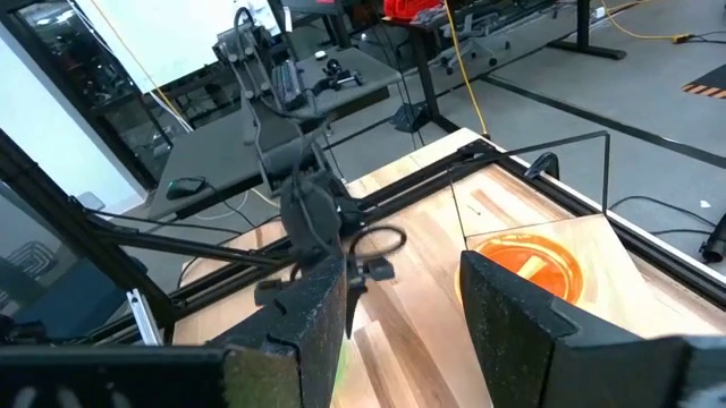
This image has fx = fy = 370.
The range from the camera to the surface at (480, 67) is 3.68 meters.
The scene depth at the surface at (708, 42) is 2.69 meters.
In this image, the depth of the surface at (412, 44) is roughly 2.76 meters.
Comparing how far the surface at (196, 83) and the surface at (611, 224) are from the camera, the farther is the surface at (196, 83).
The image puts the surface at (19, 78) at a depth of 2.87 meters.
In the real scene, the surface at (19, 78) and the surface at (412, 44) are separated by 3.07 meters, point to point.
